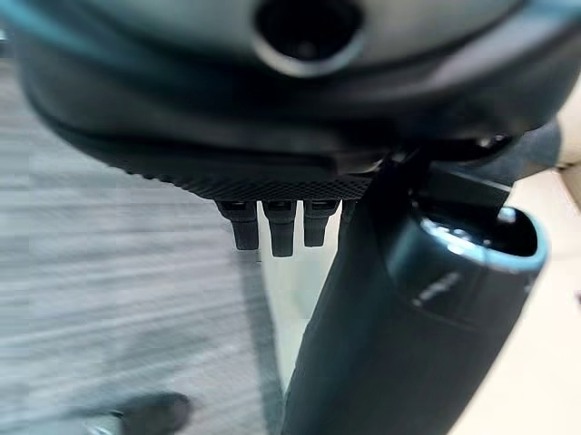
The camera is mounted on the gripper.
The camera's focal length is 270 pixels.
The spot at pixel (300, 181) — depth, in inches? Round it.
3 inches from the camera.
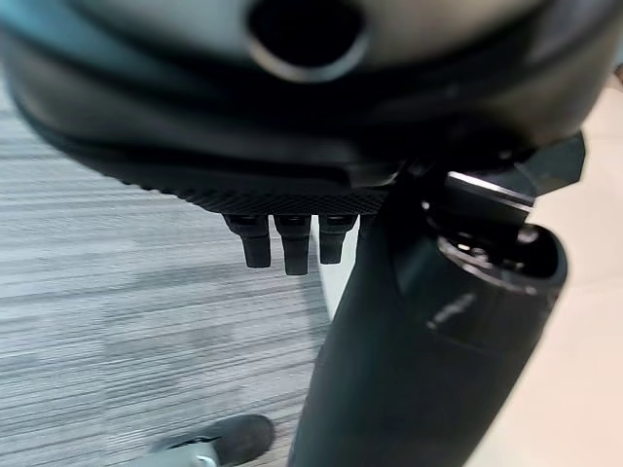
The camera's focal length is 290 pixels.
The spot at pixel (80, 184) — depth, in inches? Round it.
23 inches from the camera.
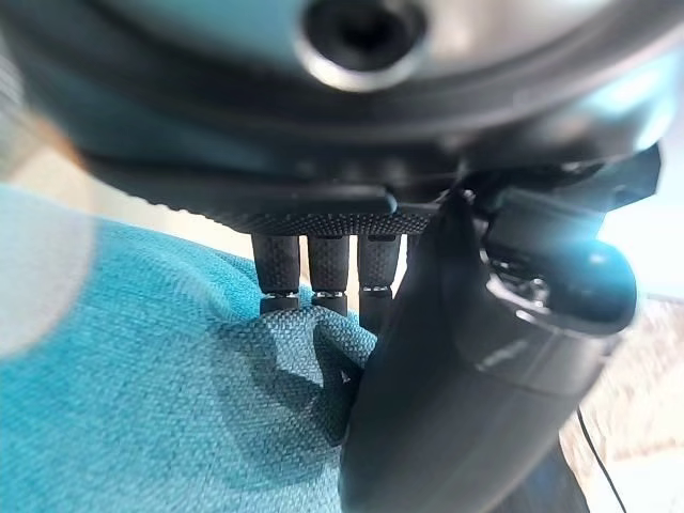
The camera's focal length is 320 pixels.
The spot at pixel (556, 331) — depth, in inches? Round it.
2 inches from the camera.
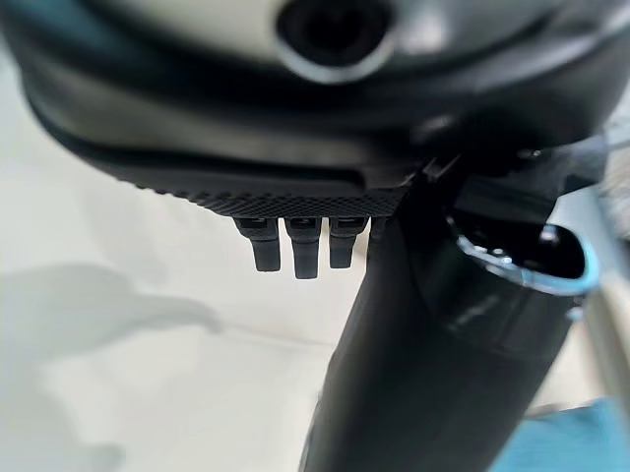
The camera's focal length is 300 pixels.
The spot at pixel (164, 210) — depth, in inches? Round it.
10 inches from the camera.
